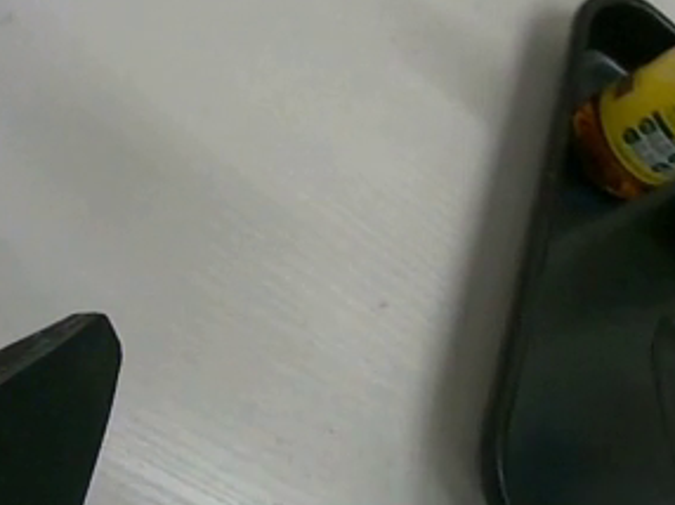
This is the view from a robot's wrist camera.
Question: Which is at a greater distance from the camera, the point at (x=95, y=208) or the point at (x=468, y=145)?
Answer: The point at (x=468, y=145).

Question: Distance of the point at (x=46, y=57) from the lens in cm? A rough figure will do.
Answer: About 25 cm.

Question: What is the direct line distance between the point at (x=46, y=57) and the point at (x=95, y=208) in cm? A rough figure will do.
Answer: About 4 cm.

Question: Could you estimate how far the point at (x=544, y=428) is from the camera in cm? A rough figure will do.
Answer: About 29 cm.

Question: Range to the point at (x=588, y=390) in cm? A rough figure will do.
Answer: About 31 cm.

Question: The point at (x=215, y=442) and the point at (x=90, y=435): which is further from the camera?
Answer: The point at (x=215, y=442).

